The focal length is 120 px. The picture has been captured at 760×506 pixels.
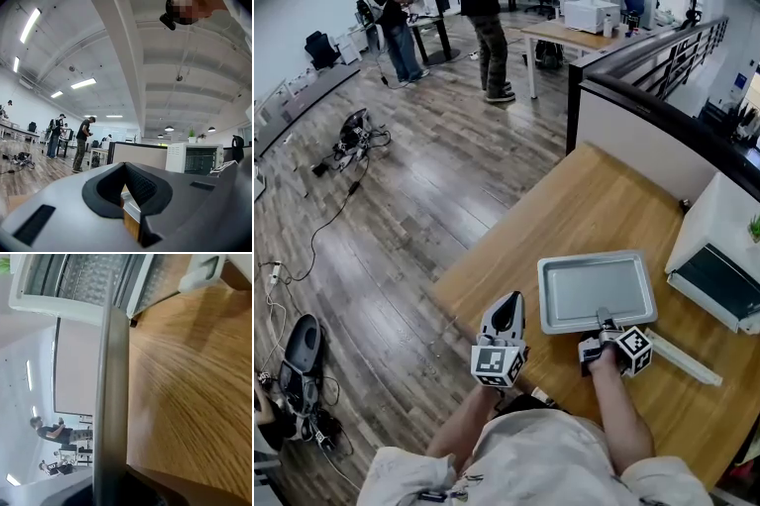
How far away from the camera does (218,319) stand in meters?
0.088

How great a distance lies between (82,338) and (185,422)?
0.525 metres

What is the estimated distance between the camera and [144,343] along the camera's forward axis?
0.226 meters

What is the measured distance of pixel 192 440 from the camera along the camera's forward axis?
9.0 centimetres

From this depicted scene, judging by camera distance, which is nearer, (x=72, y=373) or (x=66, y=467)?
(x=72, y=373)

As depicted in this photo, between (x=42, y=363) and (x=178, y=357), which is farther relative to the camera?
(x=42, y=363)

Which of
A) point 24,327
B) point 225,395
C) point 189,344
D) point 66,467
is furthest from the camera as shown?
point 66,467

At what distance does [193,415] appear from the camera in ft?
0.318

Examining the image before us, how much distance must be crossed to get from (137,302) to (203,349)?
0.526 feet

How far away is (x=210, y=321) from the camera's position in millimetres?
97

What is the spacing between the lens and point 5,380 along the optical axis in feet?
10.331

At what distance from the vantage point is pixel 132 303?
22.0 centimetres

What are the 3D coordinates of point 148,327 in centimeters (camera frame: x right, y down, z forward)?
(4.1, -9.6, 21.8)

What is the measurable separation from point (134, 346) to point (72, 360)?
380mm

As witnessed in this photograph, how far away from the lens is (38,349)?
4209mm

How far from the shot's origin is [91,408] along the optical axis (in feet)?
2.311

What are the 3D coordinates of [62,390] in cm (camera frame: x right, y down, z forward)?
(-34.0, 4.5, 61.0)

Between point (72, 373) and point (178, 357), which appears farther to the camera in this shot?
point (72, 373)

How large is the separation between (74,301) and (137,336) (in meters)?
0.143

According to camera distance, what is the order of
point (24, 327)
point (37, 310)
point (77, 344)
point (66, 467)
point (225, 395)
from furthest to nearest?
point (66, 467) → point (24, 327) → point (77, 344) → point (37, 310) → point (225, 395)

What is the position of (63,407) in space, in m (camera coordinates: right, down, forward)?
(-0.372, 0.150, 0.659)

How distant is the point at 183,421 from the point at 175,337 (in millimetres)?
97

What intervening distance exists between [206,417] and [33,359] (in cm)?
571.3
